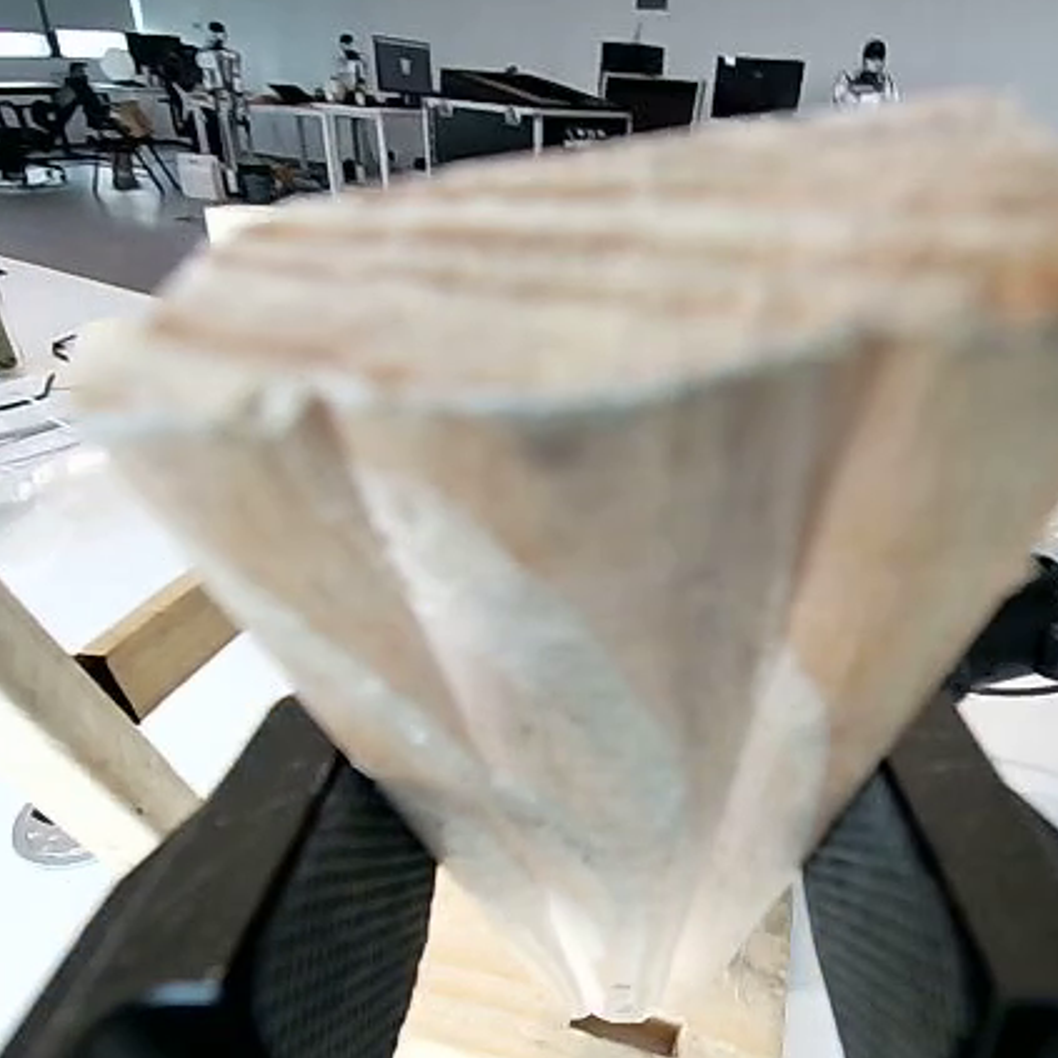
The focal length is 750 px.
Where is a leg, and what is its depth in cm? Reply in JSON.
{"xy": [641, 466], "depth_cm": 4.5}
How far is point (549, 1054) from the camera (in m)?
0.23
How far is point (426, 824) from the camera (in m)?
0.07
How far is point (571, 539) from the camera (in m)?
0.05
